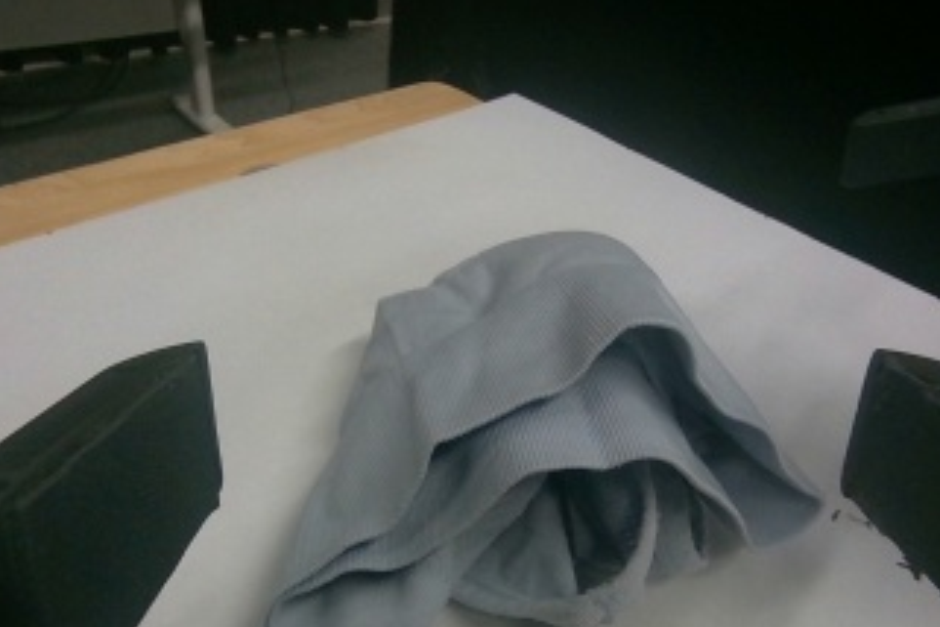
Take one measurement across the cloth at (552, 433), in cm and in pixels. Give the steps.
True size ≈ 15.2 cm
Endpoints: (284, 560), (716, 357)
Size in the image = √((716 - 284)² + (560 - 357)²) = 477 px
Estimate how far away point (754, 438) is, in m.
0.207
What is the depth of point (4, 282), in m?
0.313
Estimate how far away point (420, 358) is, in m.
0.219
